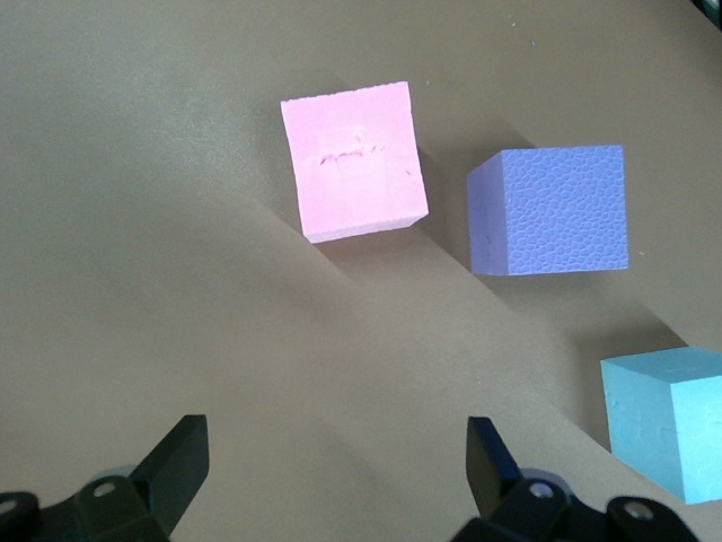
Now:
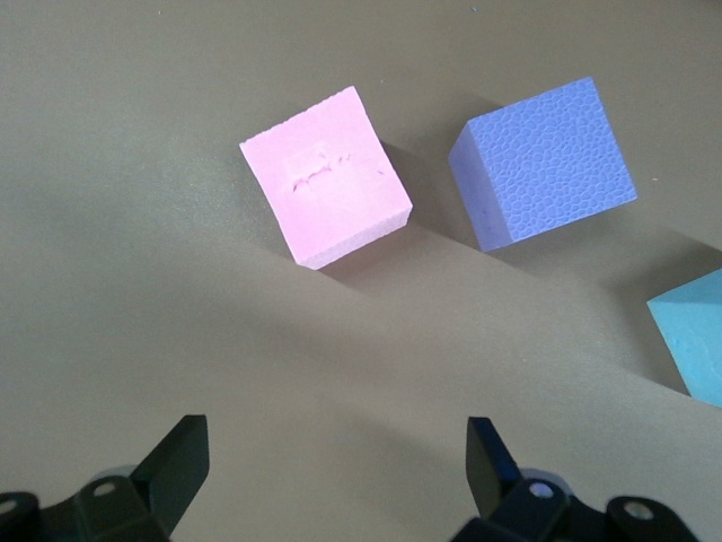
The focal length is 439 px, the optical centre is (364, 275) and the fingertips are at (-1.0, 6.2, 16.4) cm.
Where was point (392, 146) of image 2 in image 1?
[420, 148]
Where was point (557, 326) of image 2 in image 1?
[517, 360]
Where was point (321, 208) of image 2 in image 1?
[342, 189]
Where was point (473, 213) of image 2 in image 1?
[474, 235]
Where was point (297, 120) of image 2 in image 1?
[343, 96]
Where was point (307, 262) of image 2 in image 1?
[312, 236]
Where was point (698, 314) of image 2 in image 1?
[643, 384]
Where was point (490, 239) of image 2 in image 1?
[484, 265]
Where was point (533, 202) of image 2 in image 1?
[537, 244]
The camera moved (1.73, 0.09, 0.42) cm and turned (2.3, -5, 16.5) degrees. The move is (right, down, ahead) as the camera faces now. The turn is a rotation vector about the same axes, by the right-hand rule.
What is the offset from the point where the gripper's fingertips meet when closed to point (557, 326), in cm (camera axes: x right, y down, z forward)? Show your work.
Match in image 1: (517, 360)
Lens distortion: small
Corrected for the turn = (517, 360) rotated by (-2.3, 5, -16.5) degrees = (584, 327)
Disparity in x = 584 − 557 = 27 px
Pixels from centre = 584 − 364 = 220 px
Depth = (focal length × move right − pixels from centre × move ahead) / disparity = (439 × 1.73 − 220 × 0.42) / 27 = (759.47 − 92.4) / 27 = 667.07 / 27 = 24.7 cm
Right of the camera = (x − centre x) × depth / focal length = (557 − 364) × 24.7 / 439 = 10.9 cm
Down from the camera = (y − centre y) × depth / focal length = (326 − 275) × 24.7 / 439 = 2.9 cm
Offset = (right, down, depth) − fingertips = (10.9, 2.9, 24.7) − (-1.0, 6.2, 16.4) = (11.9, -3.3, 8.3) cm
Between the fingers? no
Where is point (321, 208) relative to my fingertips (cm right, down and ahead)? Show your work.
Match in image 1: (342, 189)
Lens distortion: small
Corrected for the turn = (342, 189) rotated by (-2.3, 5, -16.5) degrees = (359, 211)
Disparity in x = 359 − 321 = 38 px
Pixels from centre = 359 − 364 = -5 px
Depth = (focal length × move right − pixels from centre × move ahead) / disparity = (439 × 1.73 − (-5) × 0.42) / 38 = (759.47 − (-2.1)) / 38 = 761.57 / 38 = 20.0 cm
Right of the camera = (x − centre x) × depth / focal length = (321 − 364) × 20.0 / 439 = -2.0 cm
Down from the camera = (y − centre y) × depth / focal length = (208 − 275) × 20.0 / 439 = -3.1 cm
Offset = (right, down, depth) − fingertips = (-2.0, -3.1, 20.0) − (-1.0, 6.2, 16.4) = (-1.0, -9.3, 3.6) cm
Between the fingers? no
